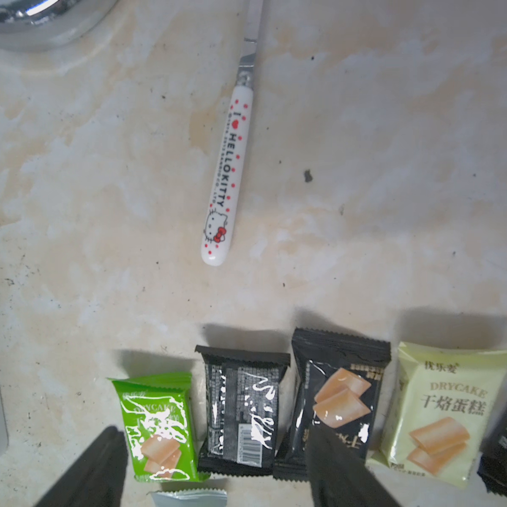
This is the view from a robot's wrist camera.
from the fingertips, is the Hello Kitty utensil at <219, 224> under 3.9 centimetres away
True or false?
False
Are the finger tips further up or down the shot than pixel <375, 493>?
Up
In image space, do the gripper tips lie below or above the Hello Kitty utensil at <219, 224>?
Below
